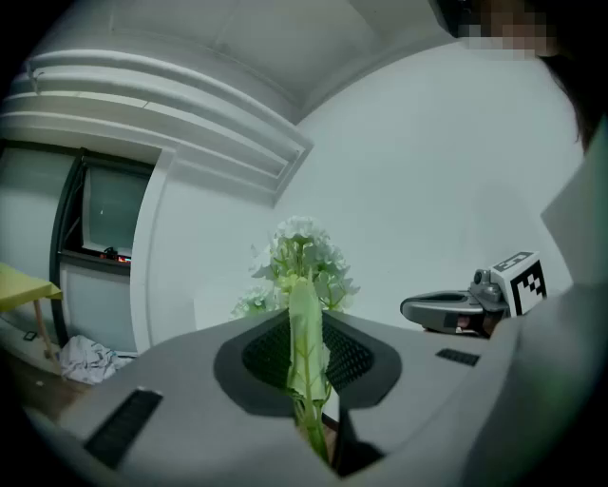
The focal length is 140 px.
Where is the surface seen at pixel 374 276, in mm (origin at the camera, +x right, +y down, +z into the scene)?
(321, 157, 595)

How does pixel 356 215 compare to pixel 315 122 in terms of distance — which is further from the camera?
pixel 315 122

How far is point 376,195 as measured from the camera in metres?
0.650

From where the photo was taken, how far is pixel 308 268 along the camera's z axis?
12.0cm

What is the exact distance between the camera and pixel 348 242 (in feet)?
2.390

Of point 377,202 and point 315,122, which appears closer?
point 377,202

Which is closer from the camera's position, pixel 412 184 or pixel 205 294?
pixel 412 184

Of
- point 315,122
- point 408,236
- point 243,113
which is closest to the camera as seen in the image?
point 408,236

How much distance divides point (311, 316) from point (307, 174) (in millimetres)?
1140

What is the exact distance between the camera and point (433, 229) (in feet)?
1.454

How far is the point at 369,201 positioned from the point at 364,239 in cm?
19.8

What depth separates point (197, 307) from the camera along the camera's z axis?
79.9 centimetres

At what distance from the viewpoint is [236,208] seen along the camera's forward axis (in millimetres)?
1094

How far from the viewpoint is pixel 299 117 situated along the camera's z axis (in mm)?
1400

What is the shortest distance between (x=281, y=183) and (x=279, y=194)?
121 mm

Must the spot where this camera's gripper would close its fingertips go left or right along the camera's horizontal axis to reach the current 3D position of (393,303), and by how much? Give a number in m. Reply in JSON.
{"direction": "right", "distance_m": 0.367}

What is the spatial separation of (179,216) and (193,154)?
0.501m

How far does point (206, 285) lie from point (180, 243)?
354 mm

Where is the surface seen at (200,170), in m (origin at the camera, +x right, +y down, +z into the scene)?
(-0.784, -0.541, 0.894)

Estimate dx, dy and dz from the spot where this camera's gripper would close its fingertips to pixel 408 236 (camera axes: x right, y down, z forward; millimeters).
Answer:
(428, -74, 404)

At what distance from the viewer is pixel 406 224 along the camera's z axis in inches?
20.83

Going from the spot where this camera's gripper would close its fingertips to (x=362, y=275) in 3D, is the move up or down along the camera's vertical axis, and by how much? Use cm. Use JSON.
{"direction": "down", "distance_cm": 10.7}

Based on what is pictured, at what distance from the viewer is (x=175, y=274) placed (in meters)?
0.764

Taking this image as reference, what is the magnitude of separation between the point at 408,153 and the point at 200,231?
1.349 metres

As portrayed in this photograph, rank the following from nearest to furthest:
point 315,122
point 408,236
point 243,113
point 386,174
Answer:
1. point 408,236
2. point 386,174
3. point 243,113
4. point 315,122

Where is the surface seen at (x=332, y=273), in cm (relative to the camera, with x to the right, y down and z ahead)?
(2.6, 2.9, 12.5)

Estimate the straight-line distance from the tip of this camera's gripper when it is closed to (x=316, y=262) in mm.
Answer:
38
